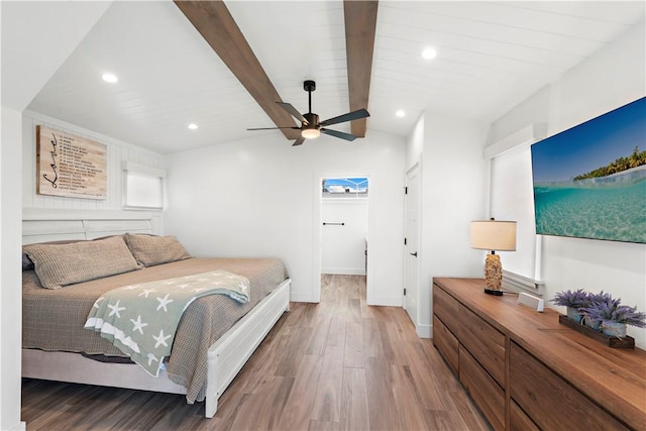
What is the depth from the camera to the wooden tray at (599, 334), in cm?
135.9
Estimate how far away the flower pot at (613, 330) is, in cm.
134.4
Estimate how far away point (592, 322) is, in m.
1.446
